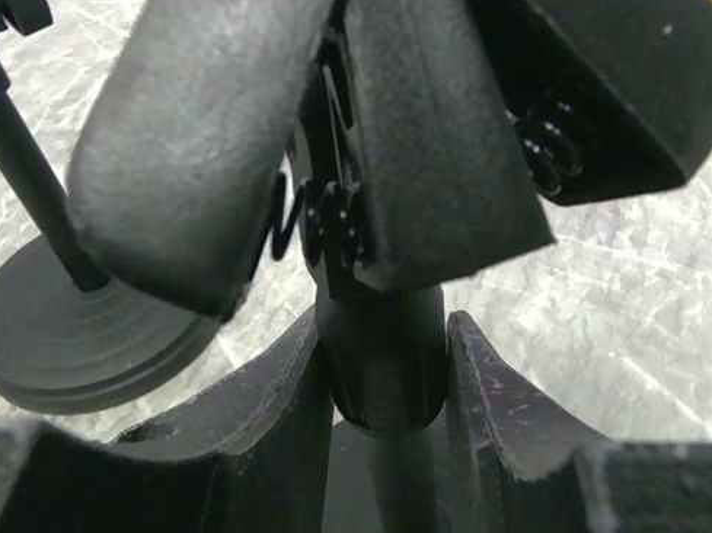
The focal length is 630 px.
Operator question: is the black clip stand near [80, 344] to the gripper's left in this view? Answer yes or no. Yes.
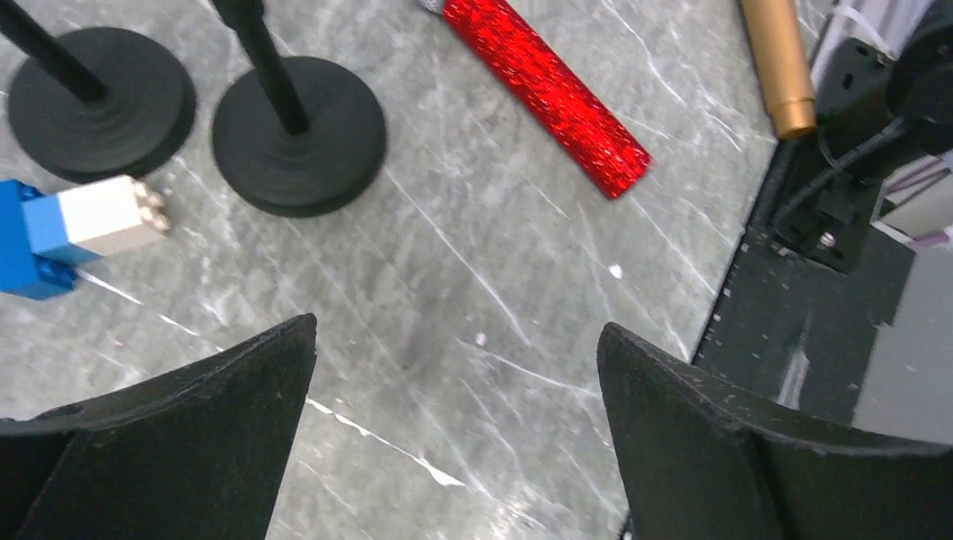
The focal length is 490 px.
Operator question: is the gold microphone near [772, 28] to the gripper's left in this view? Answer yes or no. No.
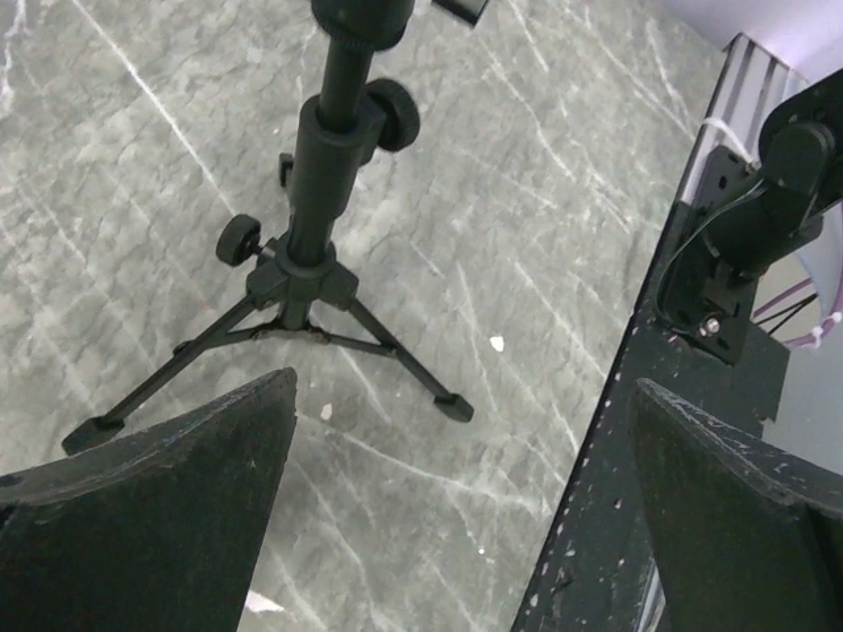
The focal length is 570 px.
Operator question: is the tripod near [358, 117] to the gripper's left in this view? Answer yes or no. Yes.
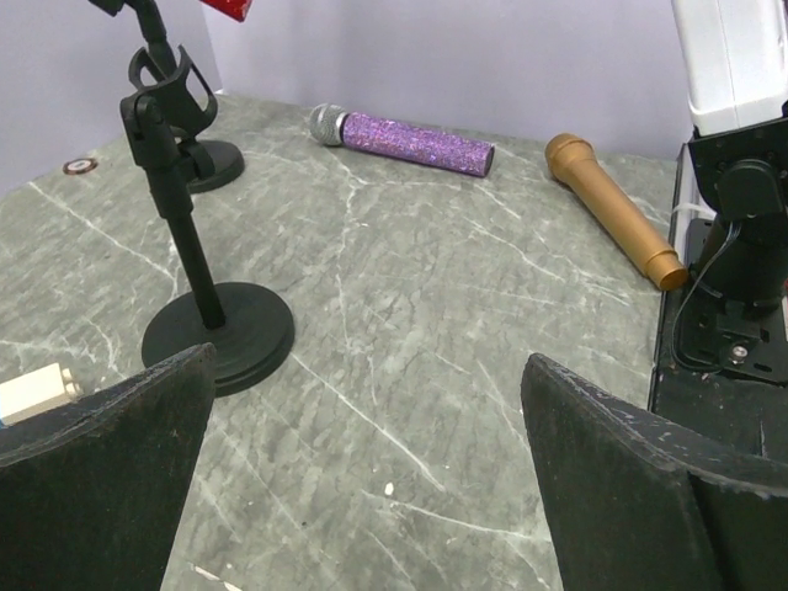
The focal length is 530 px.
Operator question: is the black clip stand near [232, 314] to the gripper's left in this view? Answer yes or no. Yes.
